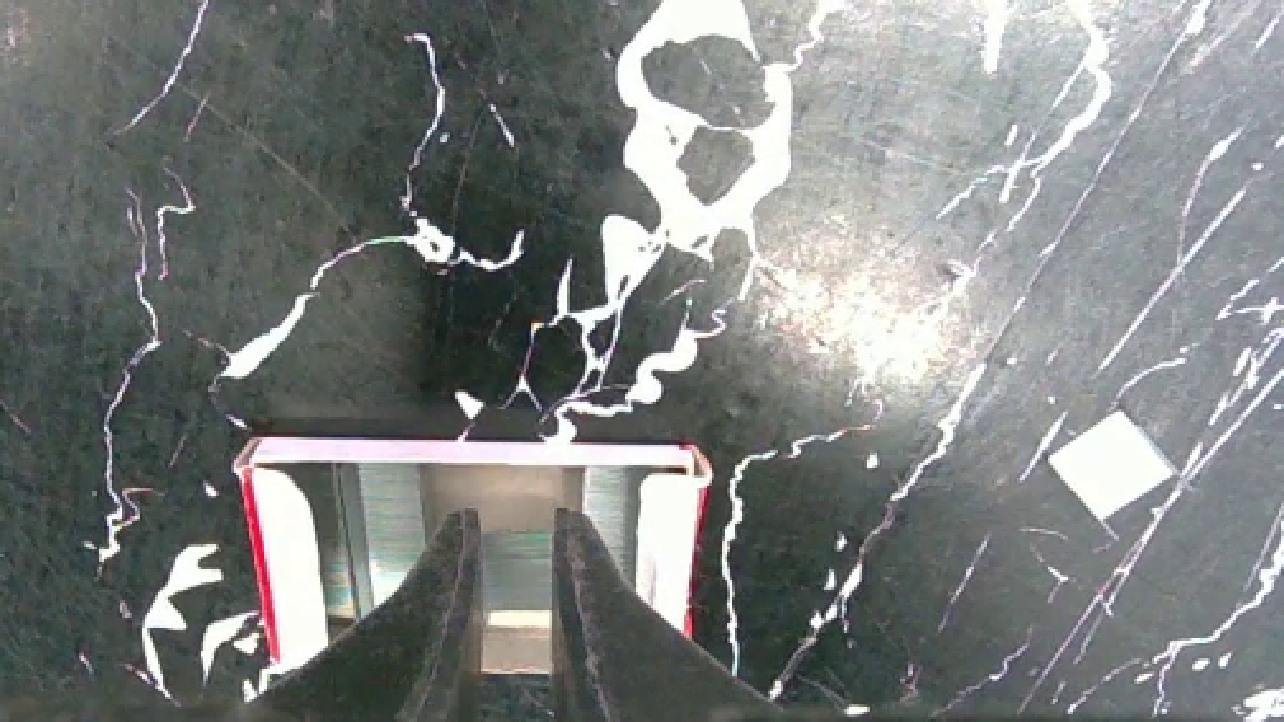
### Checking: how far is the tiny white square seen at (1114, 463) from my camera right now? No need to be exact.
0.15 m

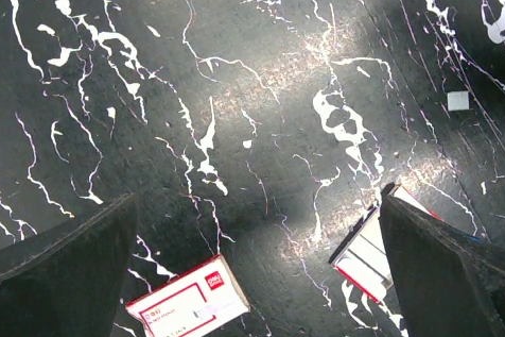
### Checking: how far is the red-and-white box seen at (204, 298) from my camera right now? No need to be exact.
0.26 m

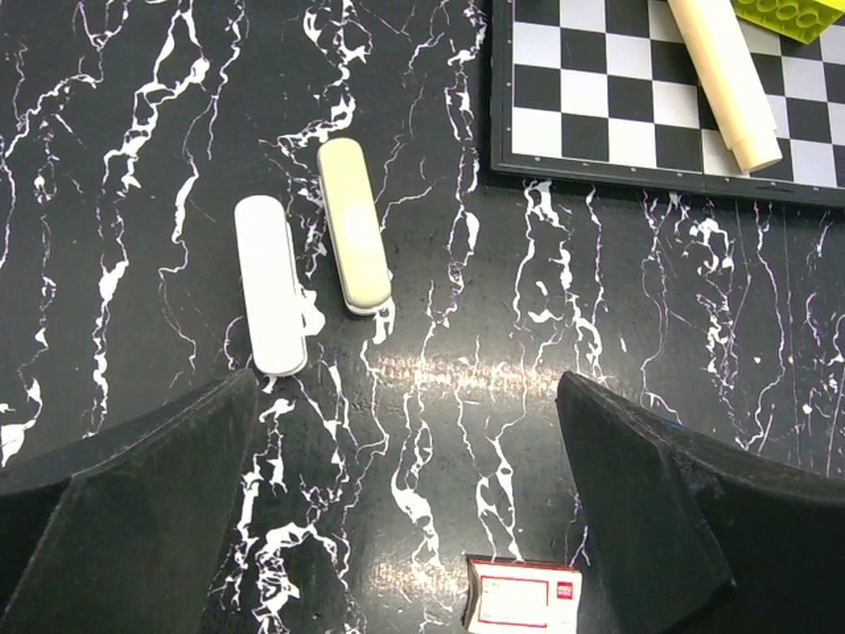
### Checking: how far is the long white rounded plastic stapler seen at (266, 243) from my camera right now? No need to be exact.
0.30 m

